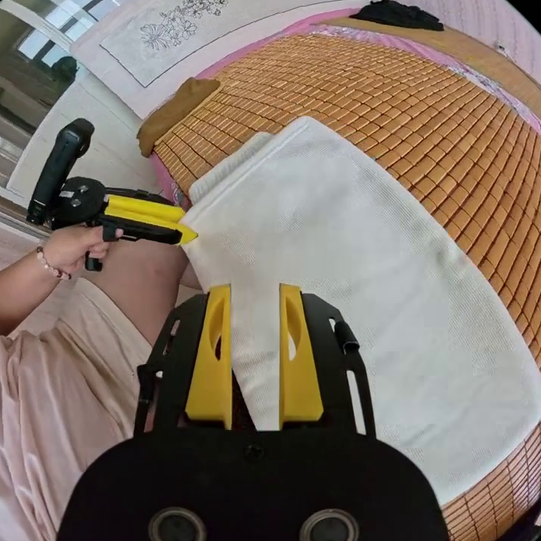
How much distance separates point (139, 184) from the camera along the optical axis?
1196 mm

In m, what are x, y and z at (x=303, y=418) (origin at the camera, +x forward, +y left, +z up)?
(0.055, -0.011, -0.045)

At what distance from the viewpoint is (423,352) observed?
189mm

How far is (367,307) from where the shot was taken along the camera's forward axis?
22.4 centimetres

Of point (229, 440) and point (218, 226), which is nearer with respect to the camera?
point (229, 440)

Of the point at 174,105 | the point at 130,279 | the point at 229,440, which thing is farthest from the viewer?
the point at 174,105

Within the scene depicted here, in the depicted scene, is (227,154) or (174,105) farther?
(174,105)

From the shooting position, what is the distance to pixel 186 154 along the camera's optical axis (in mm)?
482

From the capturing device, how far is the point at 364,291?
229 mm

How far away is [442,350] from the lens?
18.0 centimetres

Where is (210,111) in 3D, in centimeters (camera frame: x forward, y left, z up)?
(53.2, 17.2, 48.7)

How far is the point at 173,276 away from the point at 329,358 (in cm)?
37.2

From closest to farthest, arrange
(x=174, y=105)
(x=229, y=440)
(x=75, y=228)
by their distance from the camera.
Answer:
1. (x=229, y=440)
2. (x=75, y=228)
3. (x=174, y=105)

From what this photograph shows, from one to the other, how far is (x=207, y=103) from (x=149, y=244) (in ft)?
1.766

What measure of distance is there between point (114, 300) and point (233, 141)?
409 mm

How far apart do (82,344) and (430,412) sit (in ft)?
1.567

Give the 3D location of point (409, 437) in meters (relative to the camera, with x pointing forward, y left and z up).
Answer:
(0.166, -0.166, -0.186)

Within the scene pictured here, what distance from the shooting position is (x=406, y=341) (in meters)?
0.200

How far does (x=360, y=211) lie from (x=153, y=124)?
2.584 ft

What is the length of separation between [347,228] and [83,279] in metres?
0.435

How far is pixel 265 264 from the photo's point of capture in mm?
270

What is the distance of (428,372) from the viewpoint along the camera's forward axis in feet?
0.595

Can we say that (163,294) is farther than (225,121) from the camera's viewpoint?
No
